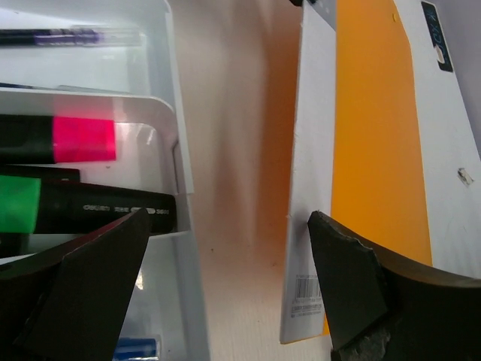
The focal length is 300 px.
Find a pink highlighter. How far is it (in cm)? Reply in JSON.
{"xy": [76, 138], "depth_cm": 16.3}
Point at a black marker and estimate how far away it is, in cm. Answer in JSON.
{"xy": [113, 213], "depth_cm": 15.8}
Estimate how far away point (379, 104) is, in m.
0.32
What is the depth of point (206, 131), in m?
0.22
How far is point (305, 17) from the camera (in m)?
0.17
